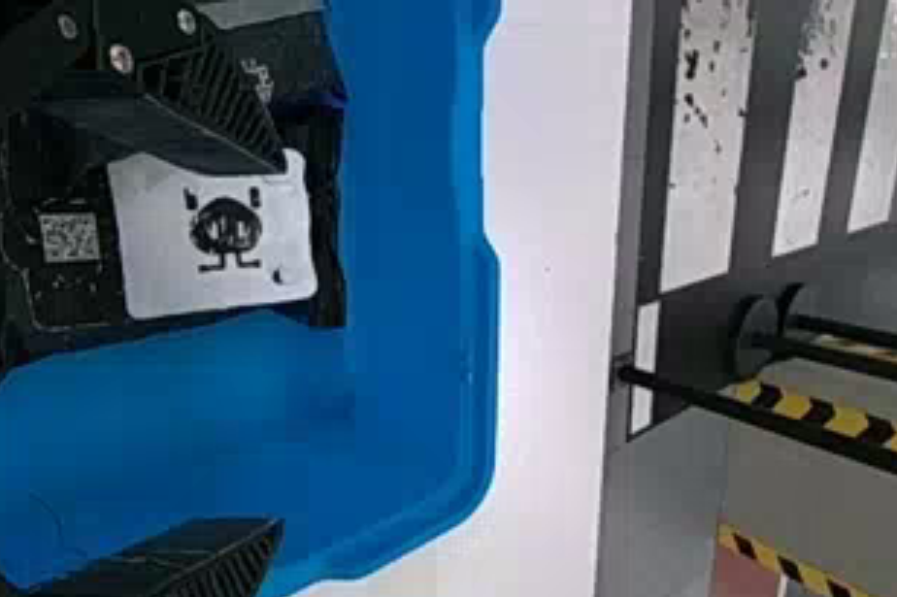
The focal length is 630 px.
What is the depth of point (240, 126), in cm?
14.9
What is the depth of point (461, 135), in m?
0.238
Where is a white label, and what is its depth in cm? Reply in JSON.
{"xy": [214, 228], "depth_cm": 19.9}
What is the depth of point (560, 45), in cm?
34.8
